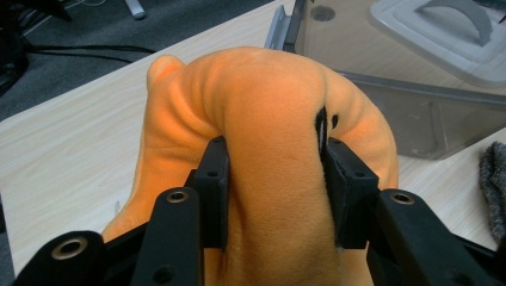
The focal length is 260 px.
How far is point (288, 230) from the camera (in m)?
0.079
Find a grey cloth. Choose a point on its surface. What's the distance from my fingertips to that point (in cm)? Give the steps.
Where the fingertips would meet: at (276, 157), depth ≈ 11.2 cm
Grey cloth: at (492, 161), depth ≈ 30.1 cm
Forward = object depth − fingertip depth = 30.1 − 11.2 = 18.9 cm
Right of the fingertips ≈ 27.1 cm
Down from the fingertips ≈ 1.6 cm
Total distance = √(forward² + right² + down²) = √(18.9² + 27.1² + 1.6²) = 33.1 cm
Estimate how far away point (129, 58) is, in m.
1.356
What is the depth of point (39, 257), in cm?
5.2
